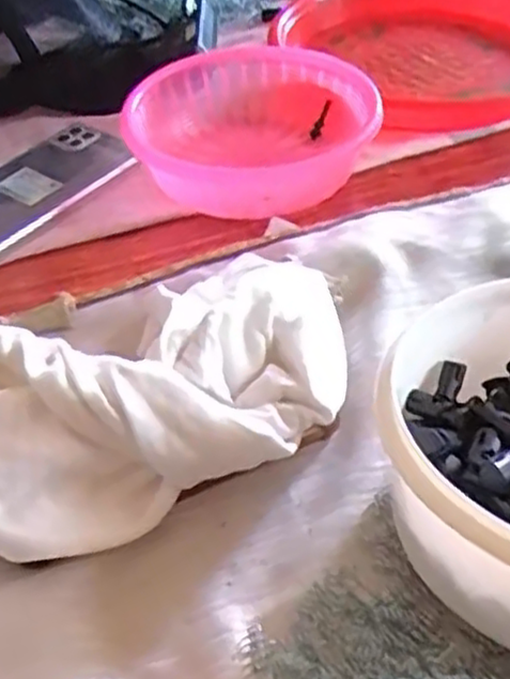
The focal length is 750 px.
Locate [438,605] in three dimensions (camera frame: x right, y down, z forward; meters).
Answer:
(0.075, 0.108, 0.302)

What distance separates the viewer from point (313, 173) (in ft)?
1.650

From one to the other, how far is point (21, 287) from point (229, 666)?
30.2 cm

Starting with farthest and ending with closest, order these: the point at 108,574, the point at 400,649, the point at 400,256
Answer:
the point at 400,256, the point at 108,574, the point at 400,649

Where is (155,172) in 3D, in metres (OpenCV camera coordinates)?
(-0.069, -0.116, 0.532)

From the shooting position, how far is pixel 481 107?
59.3 centimetres

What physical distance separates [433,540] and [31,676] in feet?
0.536

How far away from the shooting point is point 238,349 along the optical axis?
1.141 ft

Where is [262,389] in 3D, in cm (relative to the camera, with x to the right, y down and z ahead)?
(0.3, 2.3, 34.5)

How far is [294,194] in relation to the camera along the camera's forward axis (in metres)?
0.509

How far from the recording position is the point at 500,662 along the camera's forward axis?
0.943 ft

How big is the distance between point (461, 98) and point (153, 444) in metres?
0.418

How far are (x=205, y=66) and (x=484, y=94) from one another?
223mm

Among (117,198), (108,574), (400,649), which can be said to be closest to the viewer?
(400,649)

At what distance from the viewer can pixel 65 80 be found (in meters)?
0.694

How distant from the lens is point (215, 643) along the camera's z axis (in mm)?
298

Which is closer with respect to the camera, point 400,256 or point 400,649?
point 400,649

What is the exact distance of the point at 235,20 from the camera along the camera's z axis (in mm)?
816

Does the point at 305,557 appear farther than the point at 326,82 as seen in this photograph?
No

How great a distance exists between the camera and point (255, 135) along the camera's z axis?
24.02 inches

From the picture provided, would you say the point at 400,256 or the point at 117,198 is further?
the point at 117,198

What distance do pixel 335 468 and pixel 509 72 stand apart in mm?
428

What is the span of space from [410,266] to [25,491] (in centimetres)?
24.9
